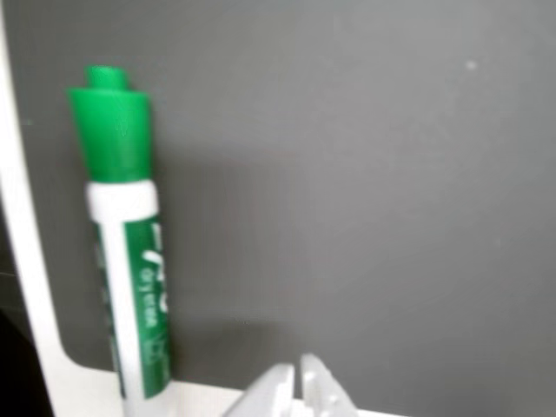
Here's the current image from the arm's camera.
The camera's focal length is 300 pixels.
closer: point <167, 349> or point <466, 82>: Point <466, 82>.
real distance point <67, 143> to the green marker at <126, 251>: 39 millimetres.
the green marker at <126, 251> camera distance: 82 millimetres.
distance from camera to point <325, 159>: 84 millimetres.
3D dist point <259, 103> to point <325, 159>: 23 millimetres.
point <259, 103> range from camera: 81 millimetres.
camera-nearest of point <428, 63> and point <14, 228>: Point <428, 63>.
